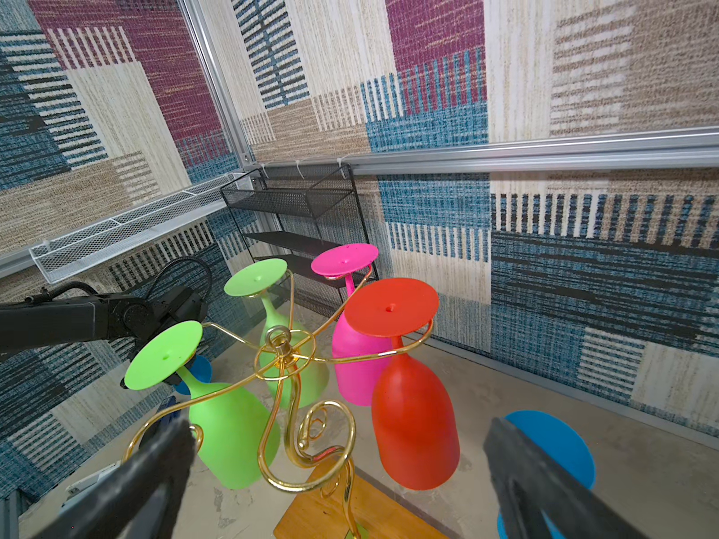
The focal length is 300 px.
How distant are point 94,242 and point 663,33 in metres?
0.89

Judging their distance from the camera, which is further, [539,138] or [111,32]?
[111,32]

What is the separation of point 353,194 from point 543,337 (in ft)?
1.38

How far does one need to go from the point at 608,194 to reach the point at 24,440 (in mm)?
1096

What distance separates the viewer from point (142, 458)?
2.84 inches

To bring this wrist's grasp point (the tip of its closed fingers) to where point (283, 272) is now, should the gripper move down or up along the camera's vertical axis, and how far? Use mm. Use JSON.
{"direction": "up", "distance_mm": 46}

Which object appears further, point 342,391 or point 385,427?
point 342,391

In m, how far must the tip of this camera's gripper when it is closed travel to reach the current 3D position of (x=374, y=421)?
0.21

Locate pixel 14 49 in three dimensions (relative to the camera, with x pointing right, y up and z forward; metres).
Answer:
(-0.602, 0.360, 0.485)

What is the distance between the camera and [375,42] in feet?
1.55

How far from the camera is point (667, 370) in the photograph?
46.4cm

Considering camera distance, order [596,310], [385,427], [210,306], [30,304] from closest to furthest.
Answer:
[385,427] → [30,304] → [596,310] → [210,306]

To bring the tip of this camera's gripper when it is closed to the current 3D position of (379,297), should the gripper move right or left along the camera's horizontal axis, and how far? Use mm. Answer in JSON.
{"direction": "right", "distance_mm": 23}

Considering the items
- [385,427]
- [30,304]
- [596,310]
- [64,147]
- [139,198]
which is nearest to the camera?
[385,427]

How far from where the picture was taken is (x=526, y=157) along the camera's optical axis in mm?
393

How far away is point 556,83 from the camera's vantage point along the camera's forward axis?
14.91 inches

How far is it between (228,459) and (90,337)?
279 mm

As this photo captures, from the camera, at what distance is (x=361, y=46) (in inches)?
19.21

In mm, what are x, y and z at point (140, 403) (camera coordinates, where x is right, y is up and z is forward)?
(-554, -317, 734)

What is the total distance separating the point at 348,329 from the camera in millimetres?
358

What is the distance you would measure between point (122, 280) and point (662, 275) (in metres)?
0.96

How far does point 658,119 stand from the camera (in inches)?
13.67

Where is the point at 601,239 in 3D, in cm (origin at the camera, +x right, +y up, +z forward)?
(32.8, 3.9, 43.8)

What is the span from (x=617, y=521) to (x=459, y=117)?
1.592 feet

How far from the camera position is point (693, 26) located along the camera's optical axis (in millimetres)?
302

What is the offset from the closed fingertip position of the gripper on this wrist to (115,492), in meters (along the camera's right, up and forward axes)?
(-0.045, 0.004, -0.032)
